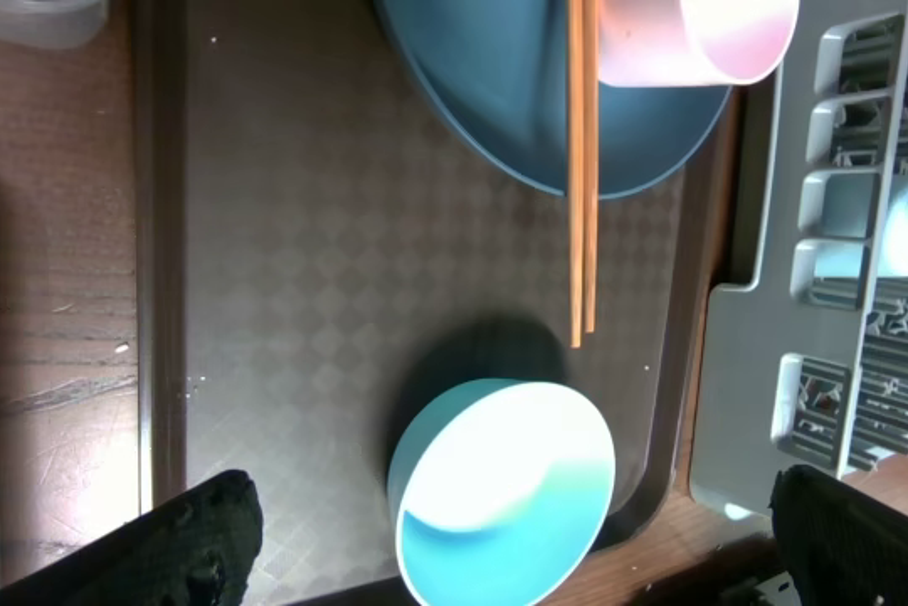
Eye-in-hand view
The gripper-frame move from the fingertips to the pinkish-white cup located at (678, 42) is 68 mm to the right, 70 mm up and 172 mm forward.
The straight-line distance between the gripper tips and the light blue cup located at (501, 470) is 218 mm.
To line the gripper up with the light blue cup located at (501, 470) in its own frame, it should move 5 mm to the left and 146 mm down.
